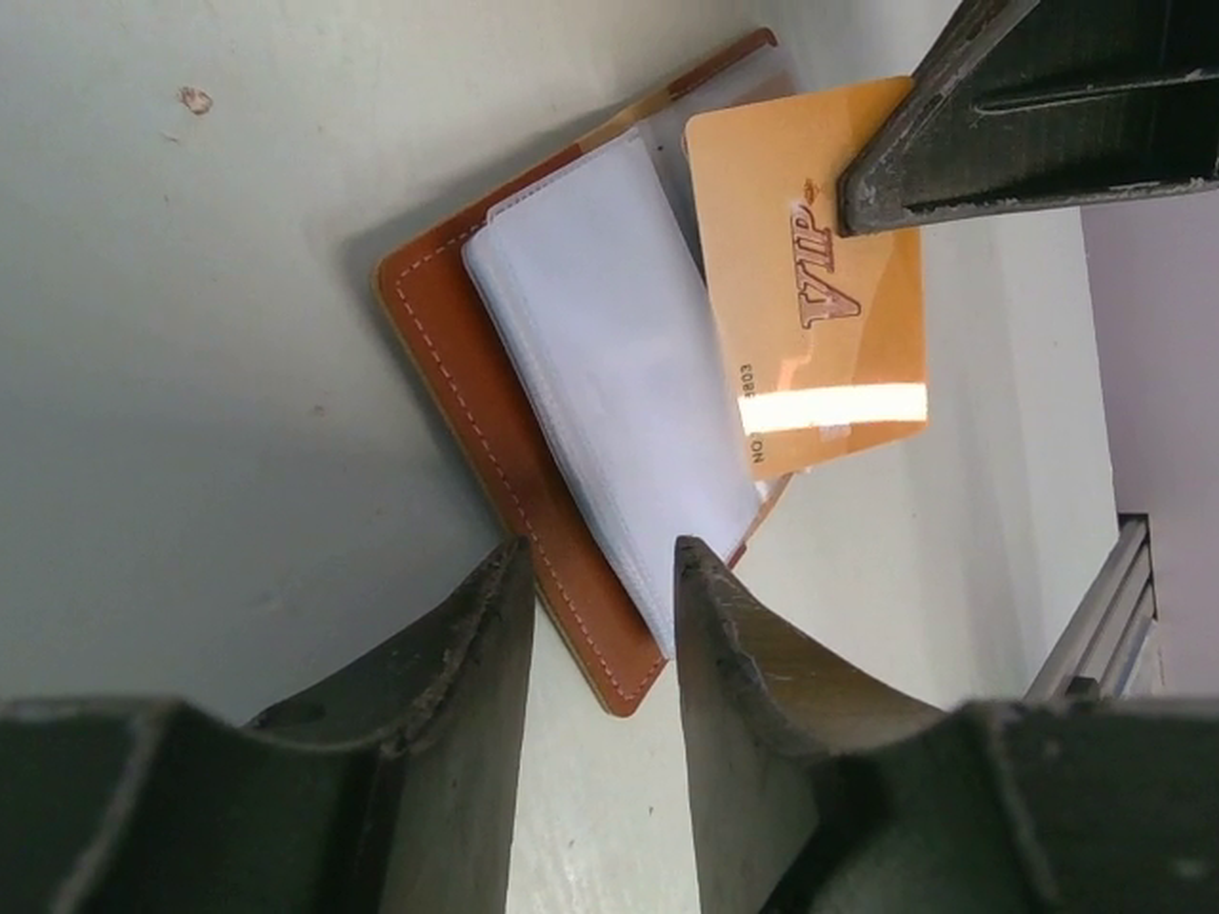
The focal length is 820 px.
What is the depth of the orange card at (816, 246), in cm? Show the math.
Physical size ≈ 8.4 cm
Endpoints: (795, 97), (847, 451)
Size in pixels = sqrt((847 - 795)^2 + (451 - 97)^2) = 358 px
Distance from the camera = focal length * physical size / size in pixels = 820 * 8.4 / 358 = 19.2 cm
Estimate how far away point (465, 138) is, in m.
0.150
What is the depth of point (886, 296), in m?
0.197
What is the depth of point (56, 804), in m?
0.031
